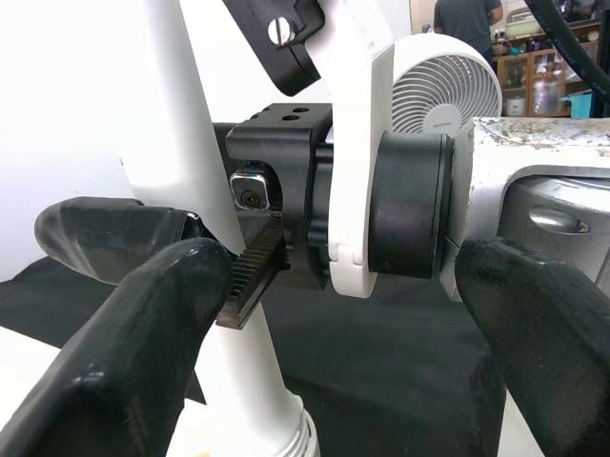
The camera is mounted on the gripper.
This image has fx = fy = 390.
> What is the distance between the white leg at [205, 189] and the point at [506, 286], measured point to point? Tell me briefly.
~8.7 centimeters
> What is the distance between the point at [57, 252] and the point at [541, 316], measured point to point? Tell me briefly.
~13.2 centimeters
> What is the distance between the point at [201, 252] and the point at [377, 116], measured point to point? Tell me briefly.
~5.8 centimeters
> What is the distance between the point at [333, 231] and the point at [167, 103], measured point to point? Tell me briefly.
~5.8 centimeters
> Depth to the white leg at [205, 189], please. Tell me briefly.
About 12.2 centimeters from the camera.
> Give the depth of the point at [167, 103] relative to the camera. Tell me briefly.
Depth: 10.8 centimeters.
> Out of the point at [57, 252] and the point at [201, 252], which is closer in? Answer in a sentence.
It's the point at [201, 252].
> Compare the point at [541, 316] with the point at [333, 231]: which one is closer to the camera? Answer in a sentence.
I'd say the point at [541, 316].
